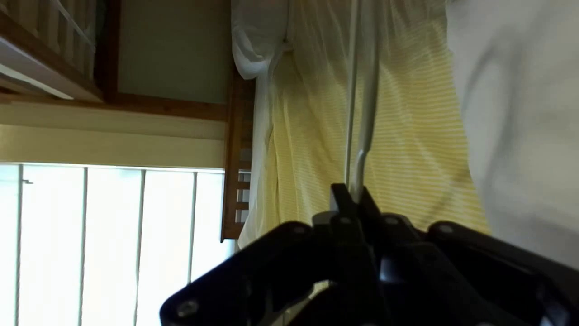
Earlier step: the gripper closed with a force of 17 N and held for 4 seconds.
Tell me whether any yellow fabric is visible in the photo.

Yes, there is yellow fabric.

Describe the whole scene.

The view appears turned on its side, with a black gripper at the bottom reaching over yellow textured fabric and white fabric. To the left are brown wooden rails and a pale wall. A bright area crossed by thin dark lines fills the lower left.

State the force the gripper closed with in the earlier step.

The gripper closed with a force of 17 N.

Guess how far the spot at pixel <191, 60> is from the lens. Roughly is fine.

Somewhere near 1.53 metres.

For this image, determine the depth of the point at pixel <533, 154>. Roughly is fine.

It's about 0.21 metres away.

Quick one: how much further out is the spot at pixel <196, 88> than the spot at pixel <485, 127>? Roughly is fine.

1.30 metres farther.

